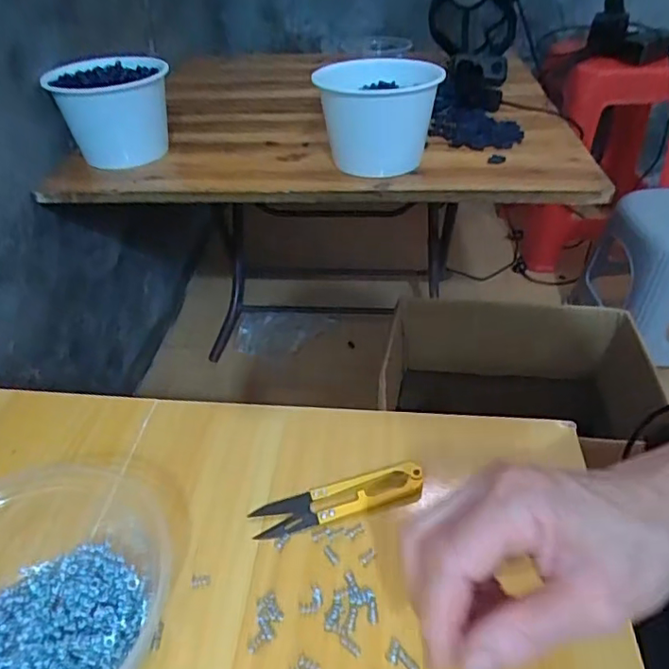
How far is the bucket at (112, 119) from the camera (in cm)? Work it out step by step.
Opposite edges: (39, 84), (165, 84)
Physical size ≈ 18.7 cm
Apparent size = 165 − 39 = 126 px
Focal length ≈ 560 px
Depth = focal length × physical size ÷ apparent size = 560 × 18.7 ÷ 126 = 83.1 cm
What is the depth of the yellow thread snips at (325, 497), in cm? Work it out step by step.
Opposite edges: (249, 518), (420, 467)
Physical size ≈ 10.9 cm
Apparent size = √((420 − 249)² + (518 − 467)²) = 178 px
Depth = focal length × physical size ÷ apparent size = 560 × 10.9 ÷ 178 = 34.3 cm
